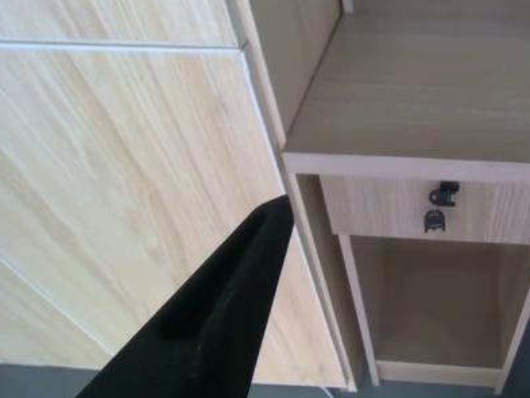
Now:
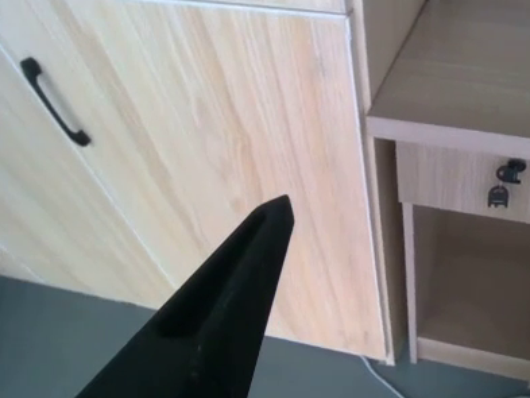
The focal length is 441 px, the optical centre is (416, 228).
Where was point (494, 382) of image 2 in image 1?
[460, 393]
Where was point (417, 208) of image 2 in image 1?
[354, 238]
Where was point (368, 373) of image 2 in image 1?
out of view
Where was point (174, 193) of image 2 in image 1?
[82, 250]
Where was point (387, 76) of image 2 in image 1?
[302, 104]
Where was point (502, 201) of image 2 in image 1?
[439, 225]
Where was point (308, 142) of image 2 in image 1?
[222, 184]
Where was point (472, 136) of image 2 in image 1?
[398, 163]
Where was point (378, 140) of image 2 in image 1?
[300, 176]
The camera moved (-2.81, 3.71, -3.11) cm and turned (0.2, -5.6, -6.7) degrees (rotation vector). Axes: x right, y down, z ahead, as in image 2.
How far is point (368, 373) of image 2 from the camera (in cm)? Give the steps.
In image 1: out of view, so can't triangulate
Depth ≈ 102.8 cm
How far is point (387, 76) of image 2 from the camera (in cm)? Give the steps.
In image 1: (302, 104)
Lens distortion: small
With the camera's turn undone = (302, 104) rotated by (-0.2, 5.6, 6.7) degrees = (362, 98)
Shift in x = 362 - 387 = -25 px
Pixels from centre = 362 - 416 = -54 px
Depth = (focal length * move right - pixels from centre * move ahead) / shift = (441 * (-2.81) - (-54) * (-3.11)) / (-25) = (-1239.21 - 167.94) / (-25) = -1407.15 / (-25) = 56.3 cm
